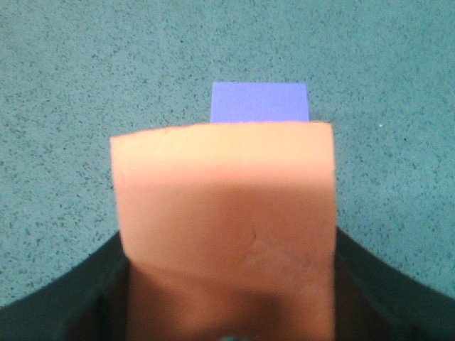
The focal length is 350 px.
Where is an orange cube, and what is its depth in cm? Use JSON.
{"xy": [224, 226], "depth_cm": 8.5}
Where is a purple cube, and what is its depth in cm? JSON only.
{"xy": [261, 102], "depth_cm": 21.9}
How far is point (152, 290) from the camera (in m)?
0.087
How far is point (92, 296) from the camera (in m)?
0.071
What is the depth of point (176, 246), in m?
0.085
